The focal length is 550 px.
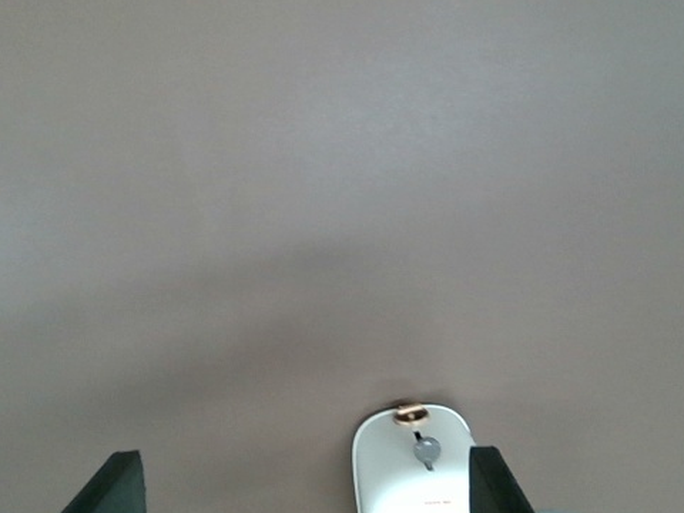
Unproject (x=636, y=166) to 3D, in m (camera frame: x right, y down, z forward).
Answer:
(0.324, -0.100, 0.602)

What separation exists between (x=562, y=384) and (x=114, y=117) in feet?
1.915

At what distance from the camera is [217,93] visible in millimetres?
590

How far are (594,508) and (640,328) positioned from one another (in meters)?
0.227

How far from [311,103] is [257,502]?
468 millimetres

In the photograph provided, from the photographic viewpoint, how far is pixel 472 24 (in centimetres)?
58.2

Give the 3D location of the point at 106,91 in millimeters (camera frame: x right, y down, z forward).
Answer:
(-252, -176, 588)

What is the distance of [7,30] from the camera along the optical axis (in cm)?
57.8

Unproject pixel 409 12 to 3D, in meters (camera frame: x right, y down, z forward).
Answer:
(0.071, -0.258, 0.580)

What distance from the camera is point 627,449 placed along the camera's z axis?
649 millimetres

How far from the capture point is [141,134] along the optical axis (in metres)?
0.594

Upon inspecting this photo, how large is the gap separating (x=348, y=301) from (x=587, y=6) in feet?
1.335

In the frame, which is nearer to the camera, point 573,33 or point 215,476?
point 573,33

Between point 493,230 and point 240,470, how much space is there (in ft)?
1.332

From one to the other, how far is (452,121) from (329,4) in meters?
0.179

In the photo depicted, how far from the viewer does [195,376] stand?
63.2cm

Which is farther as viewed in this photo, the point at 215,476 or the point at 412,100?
the point at 215,476

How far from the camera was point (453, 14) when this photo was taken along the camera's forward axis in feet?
1.904

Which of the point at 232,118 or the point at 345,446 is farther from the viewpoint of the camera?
the point at 345,446

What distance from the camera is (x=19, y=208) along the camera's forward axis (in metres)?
0.604

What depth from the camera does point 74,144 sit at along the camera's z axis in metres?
0.595
